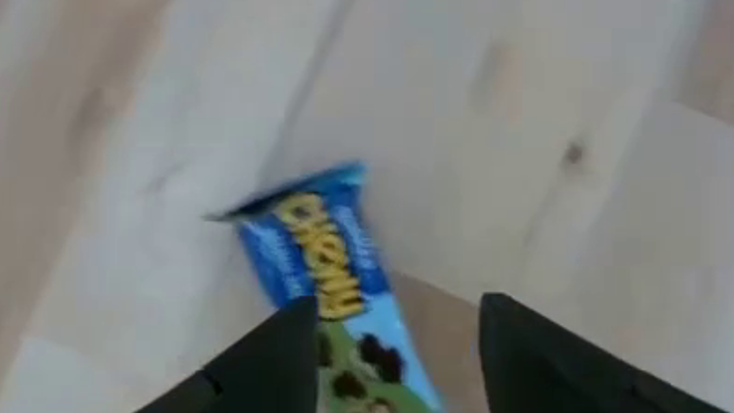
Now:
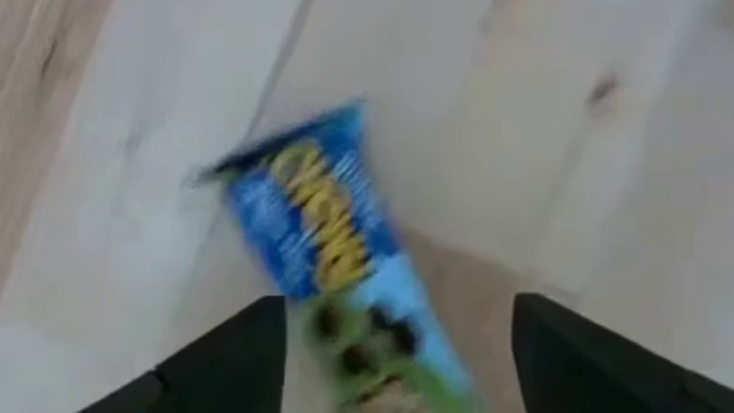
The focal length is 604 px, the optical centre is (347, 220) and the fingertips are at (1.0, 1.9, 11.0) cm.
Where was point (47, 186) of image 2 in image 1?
[80, 219]
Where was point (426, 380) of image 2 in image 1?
[407, 406]
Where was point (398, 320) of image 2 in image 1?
[385, 352]
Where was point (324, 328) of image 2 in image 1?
[322, 354]
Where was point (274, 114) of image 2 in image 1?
[283, 165]
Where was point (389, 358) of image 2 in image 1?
[376, 385]
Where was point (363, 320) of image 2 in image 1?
[354, 350]
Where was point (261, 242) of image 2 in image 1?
[269, 276]
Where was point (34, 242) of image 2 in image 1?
[66, 267]
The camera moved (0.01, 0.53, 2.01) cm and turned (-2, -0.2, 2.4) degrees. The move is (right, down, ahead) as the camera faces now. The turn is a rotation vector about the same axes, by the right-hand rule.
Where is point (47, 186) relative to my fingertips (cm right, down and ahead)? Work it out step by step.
Match in image 1: (80, 219)
Lens distortion: small
With the camera's turn undone = (80, 219) rotated by (2, 0.2, -2.4) degrees = (82, 209)
Shift in x = 82 - 47 = 35 px
Pixels from centre = 82 - 347 = -265 px
Depth = (focal length * move right - pixels from centre * move ahead) / shift = (604 * 0.01 - (-265) * 2.01) / 35 = (6.04 - (-532.65)) / 35 = 538.69 / 35 = 15.4 cm
Right of the camera = (x - centre x) * depth / focal length = (47 - 347) * 15.4 / 604 = -7.6 cm
Down from the camera = (y - centre y) * depth / focal length = (186 - 220) * 15.4 / 604 = -0.9 cm
Offset = (right, down, depth) - fingertips = (-7.6, -0.9, 15.4) - (1.0, 1.9, 11.0) = (-8.6, -2.8, 4.4) cm
Between the fingers? no
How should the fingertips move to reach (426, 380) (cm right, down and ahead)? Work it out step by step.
Match in image 1: (407, 406)
Lens distortion: small
With the camera's turn undone = (407, 406) rotated by (2, 0.2, -2.4) degrees = (416, 381)
Shift in x = 416 - 426 = -10 px
Pixels from centre = 416 - 347 = 69 px
Depth = (focal length * move right - pixels from centre * move ahead) / shift = (604 * 0.01 - 69 * 2.01) / (-10) = (6.04 - 138.69) / (-10) = -132.65 / (-10) = 13.3 cm
Right of the camera = (x - centre x) * depth / focal length = (426 - 347) * 13.3 / 604 = 1.7 cm
Down from the camera = (y - centre y) * depth / focal length = (380 - 220) * 13.3 / 604 = 3.5 cm
Offset = (right, down, depth) - fingertips = (1.7, 3.5, 13.3) - (1.0, 1.9, 11.0) = (0.7, 1.6, 2.3) cm
Between the fingers? no
